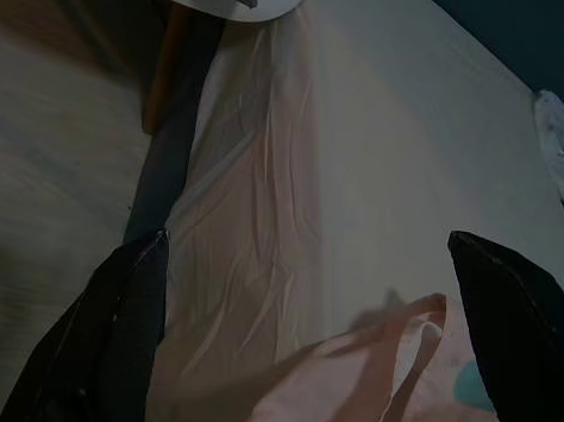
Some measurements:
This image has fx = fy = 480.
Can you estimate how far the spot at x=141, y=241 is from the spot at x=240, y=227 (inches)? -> roughly 15.8 inches
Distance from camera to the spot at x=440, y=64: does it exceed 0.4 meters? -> yes
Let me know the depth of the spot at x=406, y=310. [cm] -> roughly 42.0 centimeters
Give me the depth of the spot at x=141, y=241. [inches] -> roughly 4.1 inches
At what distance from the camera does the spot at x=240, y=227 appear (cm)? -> roughly 50.5 centimeters
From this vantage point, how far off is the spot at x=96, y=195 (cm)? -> roughly 81.2 centimeters
